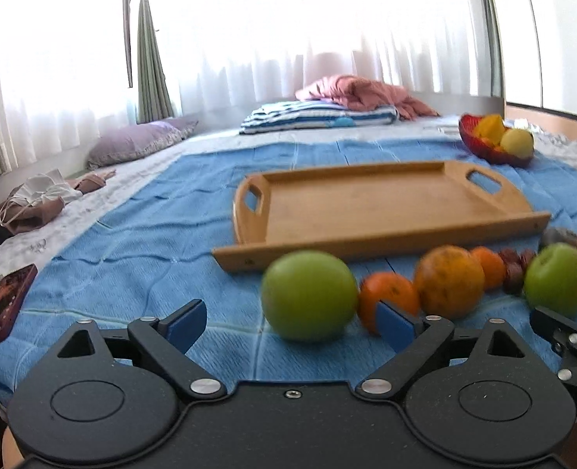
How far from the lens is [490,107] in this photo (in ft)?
5.010

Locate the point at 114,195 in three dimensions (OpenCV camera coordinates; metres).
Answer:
(-0.410, -0.090, 0.598)

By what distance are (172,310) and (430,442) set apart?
209mm

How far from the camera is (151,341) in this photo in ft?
0.256

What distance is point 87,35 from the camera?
37.77 inches

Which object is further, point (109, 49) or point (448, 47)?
point (448, 47)

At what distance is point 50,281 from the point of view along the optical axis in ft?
0.872

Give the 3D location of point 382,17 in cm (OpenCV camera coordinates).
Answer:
(57.0, -133.4, 135.6)

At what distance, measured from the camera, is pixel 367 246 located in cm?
25.1

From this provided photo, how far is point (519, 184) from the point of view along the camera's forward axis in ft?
1.207

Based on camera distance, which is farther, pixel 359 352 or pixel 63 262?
pixel 63 262

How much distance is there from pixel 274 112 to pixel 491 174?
109.6 centimetres

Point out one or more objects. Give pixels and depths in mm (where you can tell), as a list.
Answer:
- empty wooden tray (372, 208): 349 mm
- phone (6, 302)
- green apple (309, 296): 161 mm
- purple pillow (134, 142): 1156 mm
- red bowl (489, 150): 518 mm
- brown fruit (567, 239)

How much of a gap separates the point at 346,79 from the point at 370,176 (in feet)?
2.969

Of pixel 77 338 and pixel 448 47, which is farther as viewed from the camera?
pixel 448 47

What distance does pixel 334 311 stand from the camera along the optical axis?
16.4cm

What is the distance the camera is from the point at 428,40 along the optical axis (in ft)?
4.577

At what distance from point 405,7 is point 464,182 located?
1.702 meters
